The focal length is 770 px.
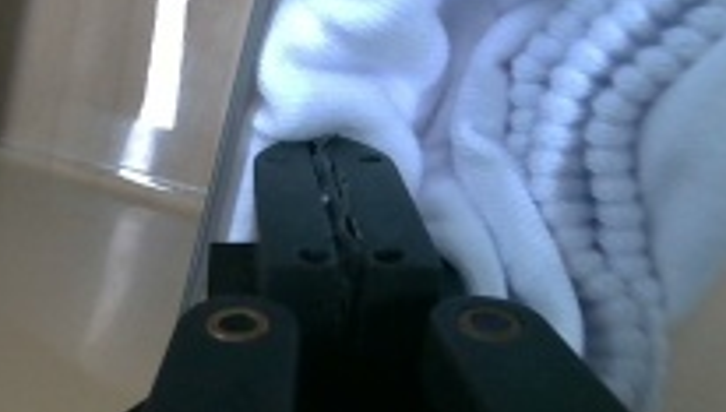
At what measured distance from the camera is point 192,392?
0.201 feet

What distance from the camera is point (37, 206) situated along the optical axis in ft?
0.41

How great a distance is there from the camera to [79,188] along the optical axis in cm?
13.8

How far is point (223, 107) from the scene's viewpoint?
13.8cm

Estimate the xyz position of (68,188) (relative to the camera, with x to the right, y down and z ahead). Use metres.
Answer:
(-0.055, -0.003, 0.136)

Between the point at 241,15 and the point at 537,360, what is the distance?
8.7cm

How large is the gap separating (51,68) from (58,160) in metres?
0.02

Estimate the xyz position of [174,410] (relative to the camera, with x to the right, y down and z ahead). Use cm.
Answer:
(-1.5, 1.6, 5.9)

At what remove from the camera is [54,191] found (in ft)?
0.43

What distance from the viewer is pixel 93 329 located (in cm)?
9.2

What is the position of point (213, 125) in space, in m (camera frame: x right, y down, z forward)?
(-0.028, -0.015, 0.139)

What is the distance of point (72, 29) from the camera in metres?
0.13

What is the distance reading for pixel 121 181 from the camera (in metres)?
0.14

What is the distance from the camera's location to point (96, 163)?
14.0 centimetres
